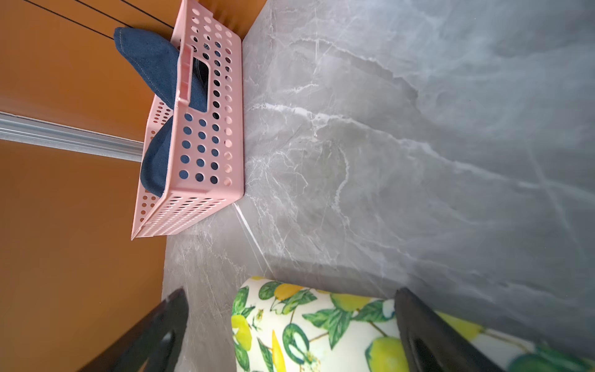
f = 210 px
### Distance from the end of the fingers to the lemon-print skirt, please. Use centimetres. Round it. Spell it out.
Three centimetres

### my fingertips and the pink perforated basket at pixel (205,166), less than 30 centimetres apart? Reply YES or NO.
YES

